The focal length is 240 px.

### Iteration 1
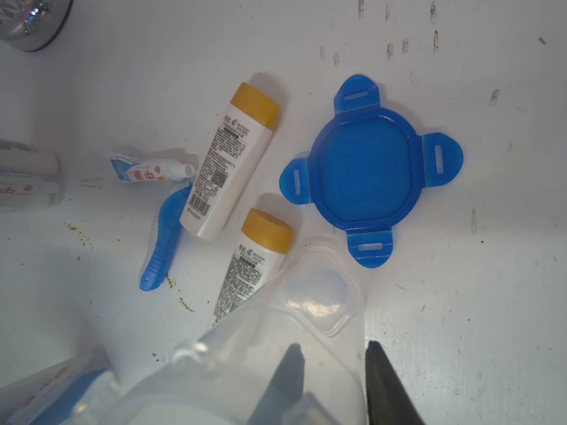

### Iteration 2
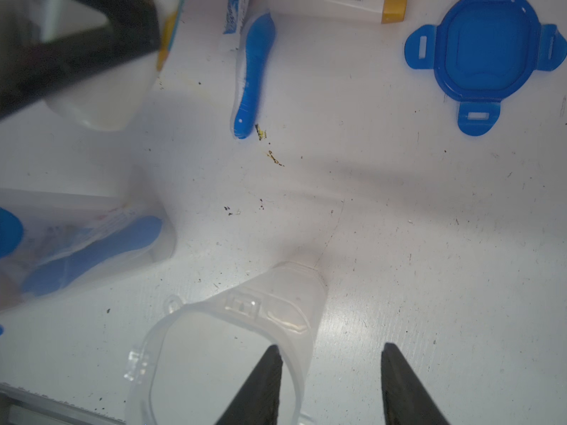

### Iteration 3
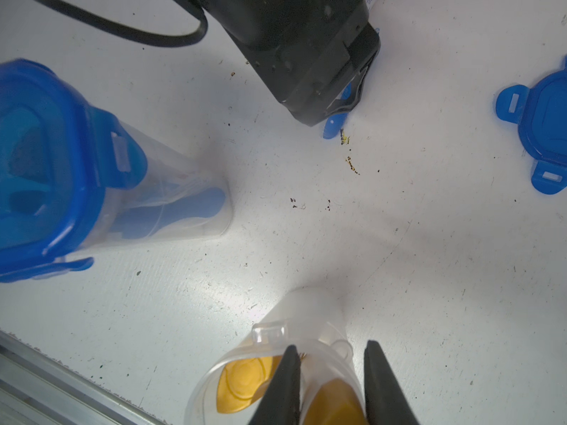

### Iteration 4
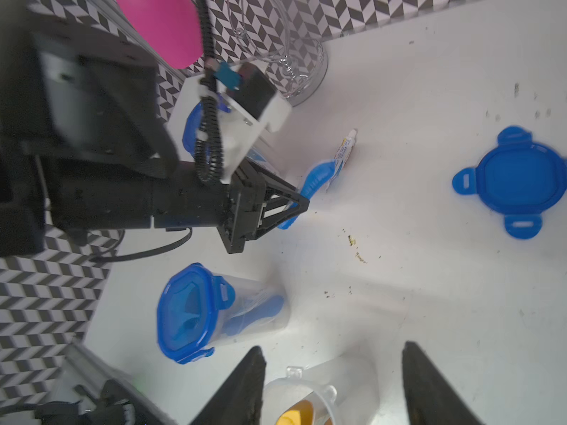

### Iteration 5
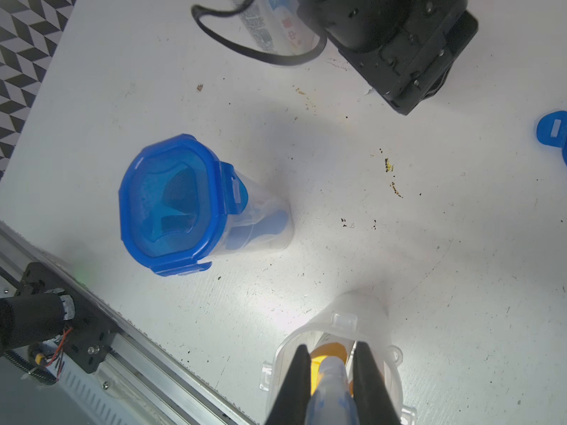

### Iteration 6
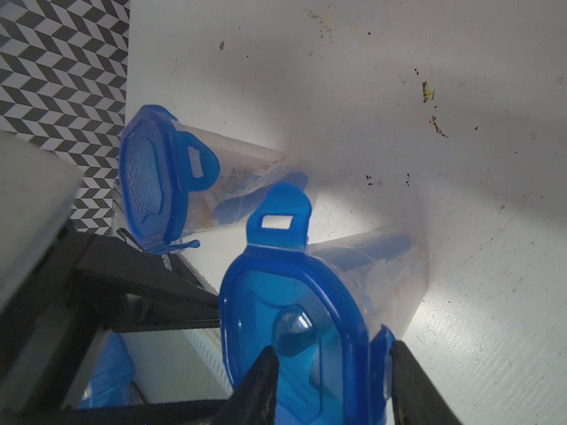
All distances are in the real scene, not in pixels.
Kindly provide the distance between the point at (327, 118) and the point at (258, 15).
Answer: The distance separating the point at (327, 118) and the point at (258, 15) is roughly 6.4 inches.
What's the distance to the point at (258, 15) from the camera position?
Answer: The distance from the camera to the point at (258, 15) is 11.9 inches.
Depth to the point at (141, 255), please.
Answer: The distance between the lens and the point at (141, 255) is 5.2 inches.
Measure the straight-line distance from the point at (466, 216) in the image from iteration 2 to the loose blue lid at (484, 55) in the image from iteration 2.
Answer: The straight-line distance between the point at (466, 216) in the image from iteration 2 and the loose blue lid at (484, 55) in the image from iteration 2 is 4.9 inches.
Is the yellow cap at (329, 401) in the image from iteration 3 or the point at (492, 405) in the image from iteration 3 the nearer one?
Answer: Comparing the yellow cap at (329, 401) in the image from iteration 3 with the point at (492, 405) in the image from iteration 3, the nearer to the camera is the yellow cap at (329, 401) in the image from iteration 3.
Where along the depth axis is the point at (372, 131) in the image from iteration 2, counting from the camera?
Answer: The distance between the lens and the point at (372, 131) in the image from iteration 2 is 8.3 inches.
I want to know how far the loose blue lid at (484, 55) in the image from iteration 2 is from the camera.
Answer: The loose blue lid at (484, 55) in the image from iteration 2 has a depth from the camera of 7.0 inches.
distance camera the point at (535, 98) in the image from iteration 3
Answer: The distance between the lens and the point at (535, 98) in the image from iteration 3 is 7.5 inches.
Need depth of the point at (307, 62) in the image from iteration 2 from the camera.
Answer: Measured from the camera, the point at (307, 62) in the image from iteration 2 is 8.9 inches away.
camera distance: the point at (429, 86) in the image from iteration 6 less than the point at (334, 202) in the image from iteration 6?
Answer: Yep
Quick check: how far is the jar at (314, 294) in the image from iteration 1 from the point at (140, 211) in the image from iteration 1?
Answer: The jar at (314, 294) in the image from iteration 1 and the point at (140, 211) in the image from iteration 1 are 7.8 inches apart.
